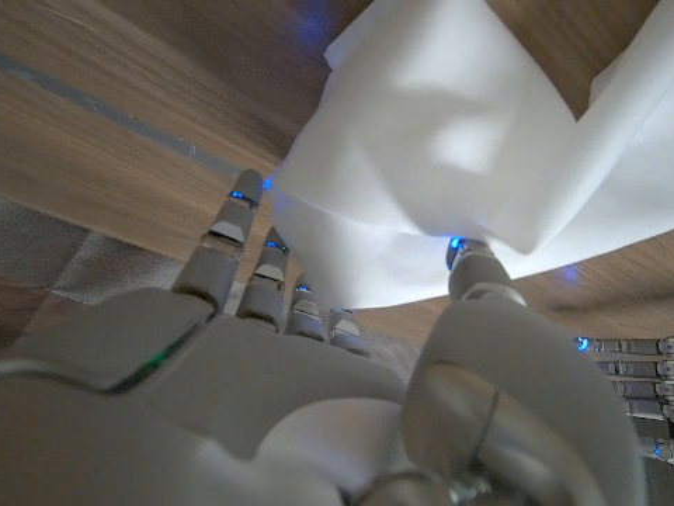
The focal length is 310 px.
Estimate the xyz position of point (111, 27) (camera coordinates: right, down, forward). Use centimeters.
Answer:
(-13.7, -12.8, 21.1)

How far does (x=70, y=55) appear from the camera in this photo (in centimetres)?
23.4

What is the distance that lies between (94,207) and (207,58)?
0.29m

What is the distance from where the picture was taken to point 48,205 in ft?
1.40

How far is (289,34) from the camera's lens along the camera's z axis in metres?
0.19

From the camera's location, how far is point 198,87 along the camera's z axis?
0.765 feet

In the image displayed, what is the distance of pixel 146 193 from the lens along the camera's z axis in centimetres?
35.9

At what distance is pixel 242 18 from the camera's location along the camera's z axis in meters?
0.19

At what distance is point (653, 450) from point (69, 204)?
70.1cm

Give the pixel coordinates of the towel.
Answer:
(487,156)

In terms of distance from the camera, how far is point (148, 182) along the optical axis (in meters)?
0.34

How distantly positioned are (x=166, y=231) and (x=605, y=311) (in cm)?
59.4

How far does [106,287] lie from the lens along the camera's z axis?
0.46 m

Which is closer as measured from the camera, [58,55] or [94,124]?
[58,55]

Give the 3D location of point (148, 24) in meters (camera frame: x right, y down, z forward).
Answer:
(-0.112, -0.127, 0.204)

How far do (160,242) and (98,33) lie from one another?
0.928 feet

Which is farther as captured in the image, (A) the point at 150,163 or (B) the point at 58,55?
(A) the point at 150,163
